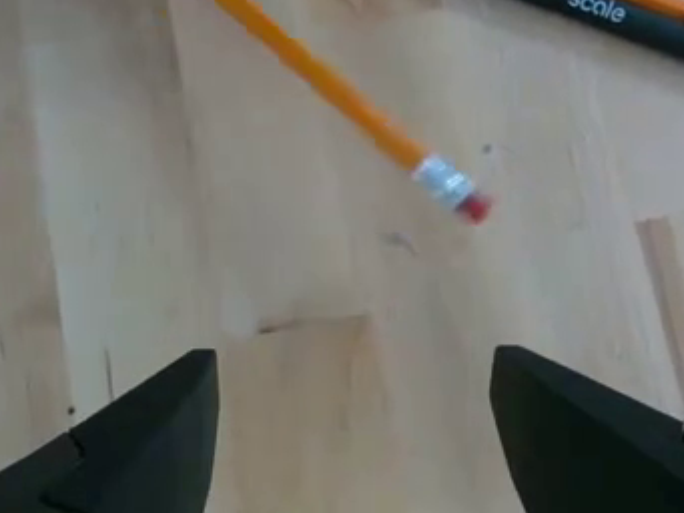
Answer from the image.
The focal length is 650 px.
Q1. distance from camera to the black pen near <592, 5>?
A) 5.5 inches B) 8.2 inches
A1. B) 8.2 inches

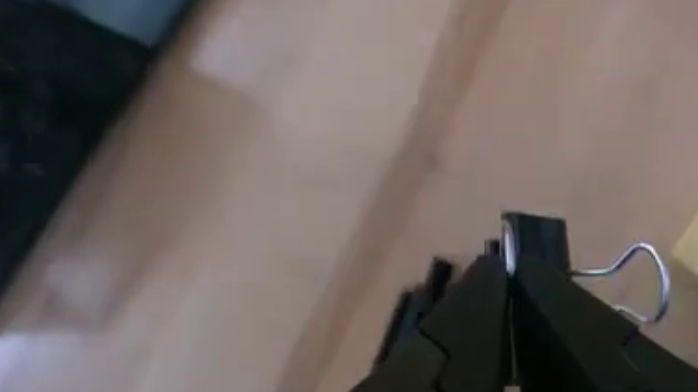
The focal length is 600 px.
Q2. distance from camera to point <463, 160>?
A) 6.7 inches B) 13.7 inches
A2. A) 6.7 inches

